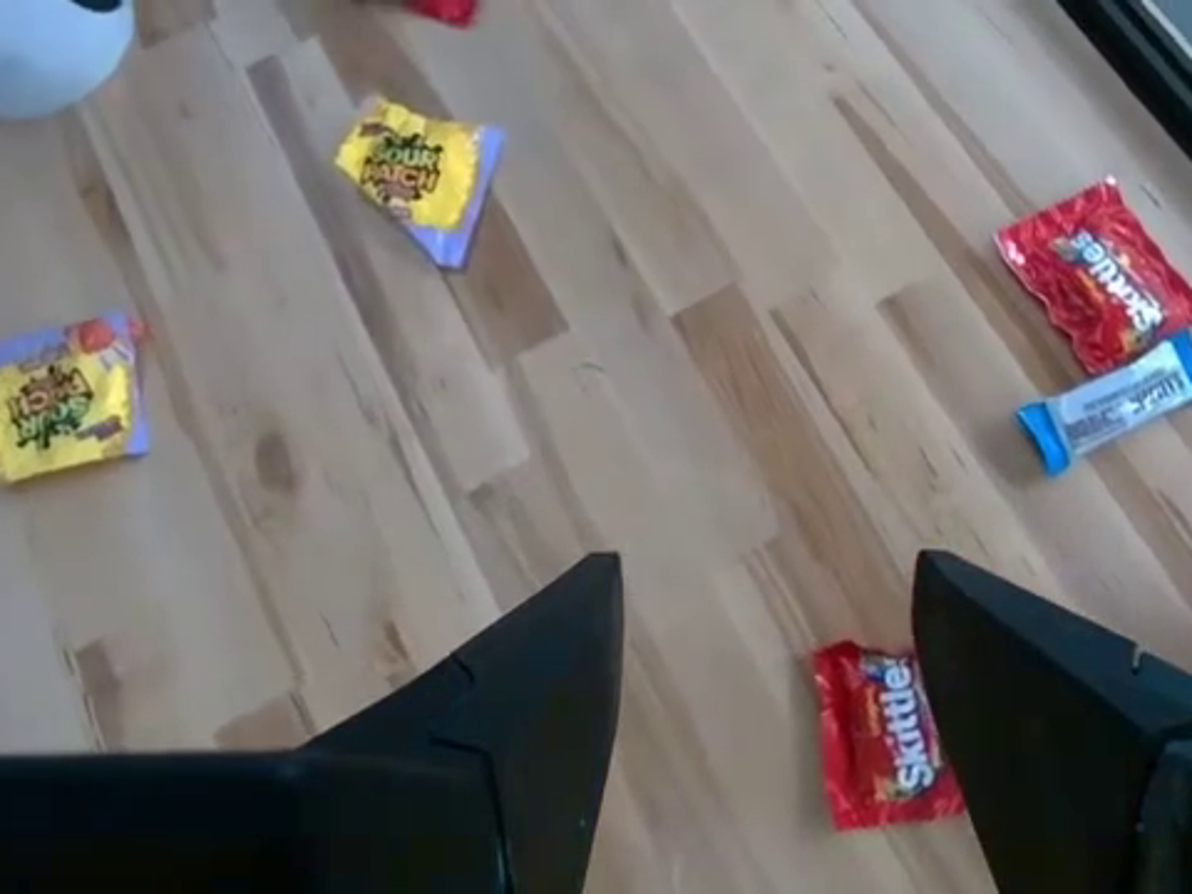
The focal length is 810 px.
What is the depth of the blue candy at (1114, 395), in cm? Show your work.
Physical span ~ 2.9 cm
Edges: (1104, 375), (1132, 431)
Span in the image = sqrt((1132 - 1104)**2 + (431 - 375)**2) = 63 px
Depth = focal length * physical span / span in the image = 810 * 2.9 / 63 = 37.3 cm
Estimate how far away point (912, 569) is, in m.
0.36
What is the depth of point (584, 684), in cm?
8.1
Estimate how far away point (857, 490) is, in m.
0.37
